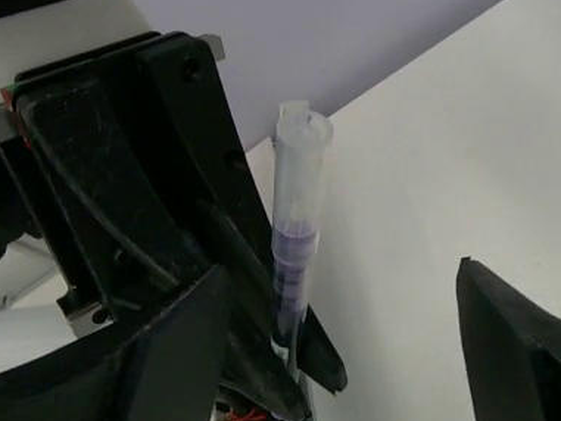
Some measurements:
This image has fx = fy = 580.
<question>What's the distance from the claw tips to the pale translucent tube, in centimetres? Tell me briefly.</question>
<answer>approx 1.5 cm</answer>
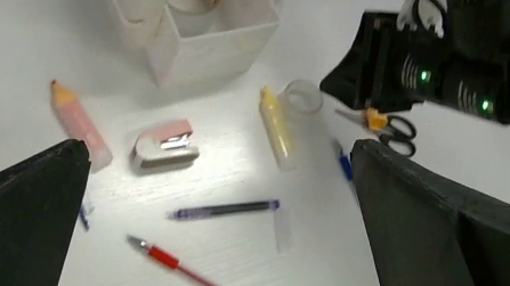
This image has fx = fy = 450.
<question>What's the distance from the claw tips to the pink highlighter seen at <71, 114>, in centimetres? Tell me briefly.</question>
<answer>approx 32.8 cm</answer>
